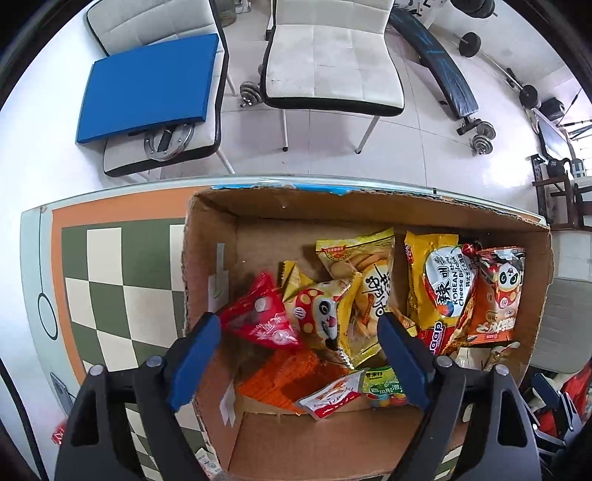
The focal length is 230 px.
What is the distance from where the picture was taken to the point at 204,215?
0.132 metres

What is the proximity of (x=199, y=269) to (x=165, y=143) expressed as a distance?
1.789 ft

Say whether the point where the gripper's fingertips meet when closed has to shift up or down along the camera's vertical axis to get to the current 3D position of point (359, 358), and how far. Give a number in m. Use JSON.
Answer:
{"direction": "down", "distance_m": 0.058}

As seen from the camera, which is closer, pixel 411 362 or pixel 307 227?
pixel 411 362

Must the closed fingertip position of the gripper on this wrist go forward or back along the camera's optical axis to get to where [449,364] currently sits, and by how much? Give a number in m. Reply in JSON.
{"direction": "back", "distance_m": 0.064}

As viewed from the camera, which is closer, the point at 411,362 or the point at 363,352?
the point at 411,362

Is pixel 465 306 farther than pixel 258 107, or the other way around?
pixel 258 107

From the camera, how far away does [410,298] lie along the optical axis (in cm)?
21.2

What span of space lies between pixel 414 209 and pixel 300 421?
0.834ft

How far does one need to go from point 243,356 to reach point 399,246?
0.202m

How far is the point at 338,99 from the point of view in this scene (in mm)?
518

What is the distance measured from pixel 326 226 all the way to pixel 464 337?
0.661 ft

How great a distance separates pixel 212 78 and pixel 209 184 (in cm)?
50.8

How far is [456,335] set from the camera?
0.632 feet

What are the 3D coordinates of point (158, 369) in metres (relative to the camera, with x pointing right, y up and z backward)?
(-0.052, -0.043, -0.065)

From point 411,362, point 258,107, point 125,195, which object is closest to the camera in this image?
point 411,362

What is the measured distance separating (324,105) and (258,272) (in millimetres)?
545

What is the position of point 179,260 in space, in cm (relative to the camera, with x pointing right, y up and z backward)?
(-12.5, -0.8, -22.2)

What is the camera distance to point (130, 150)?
48.6 centimetres

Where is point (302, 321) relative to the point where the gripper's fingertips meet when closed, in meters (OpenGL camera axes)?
(0.005, -0.022, -0.053)

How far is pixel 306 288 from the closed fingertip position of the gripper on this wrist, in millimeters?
54

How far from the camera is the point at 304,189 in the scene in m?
0.115

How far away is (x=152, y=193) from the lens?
8.49 inches

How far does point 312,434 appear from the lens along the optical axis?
0.629ft

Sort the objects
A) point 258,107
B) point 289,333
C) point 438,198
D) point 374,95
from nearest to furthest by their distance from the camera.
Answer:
point 438,198 → point 289,333 → point 374,95 → point 258,107

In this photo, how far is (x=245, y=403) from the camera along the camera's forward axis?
226 millimetres

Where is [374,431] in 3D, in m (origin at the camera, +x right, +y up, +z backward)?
(0.089, -0.203, -0.188)
